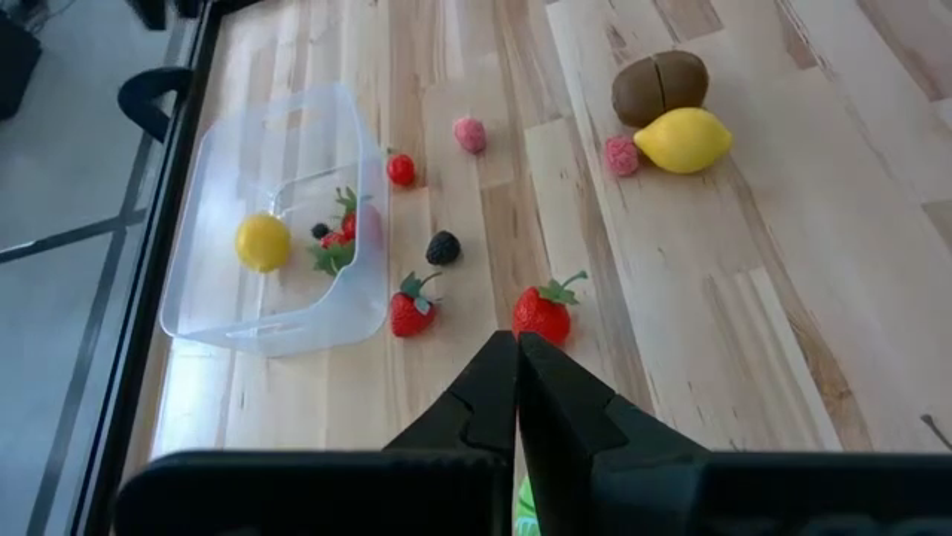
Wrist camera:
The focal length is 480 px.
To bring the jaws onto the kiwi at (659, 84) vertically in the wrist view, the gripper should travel 6.5 cm up.
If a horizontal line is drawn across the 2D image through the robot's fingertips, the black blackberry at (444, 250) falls above it.
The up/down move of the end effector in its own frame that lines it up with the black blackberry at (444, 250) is 4.9 cm down.
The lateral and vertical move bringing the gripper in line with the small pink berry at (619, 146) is 8.8 cm right and 2.3 cm up.
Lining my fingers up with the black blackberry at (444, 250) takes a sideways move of 3.7 cm left.
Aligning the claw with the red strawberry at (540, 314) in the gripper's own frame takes 2.6 cm right and 6.9 cm down.
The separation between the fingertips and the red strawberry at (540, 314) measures 18.6 cm.
